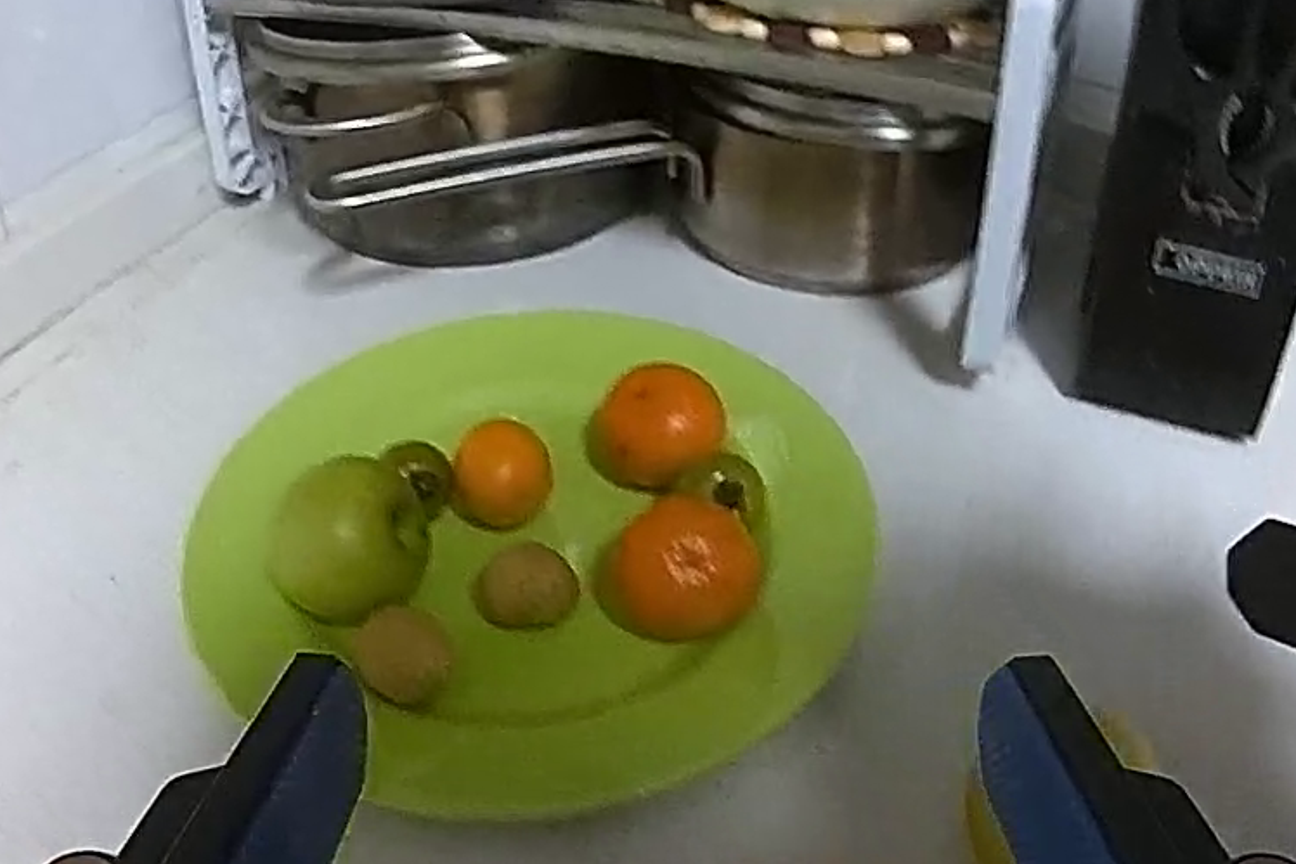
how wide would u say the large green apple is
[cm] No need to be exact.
about 5 centimeters
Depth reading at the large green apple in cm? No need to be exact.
about 29 centimeters
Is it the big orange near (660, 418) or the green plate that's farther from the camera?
the big orange
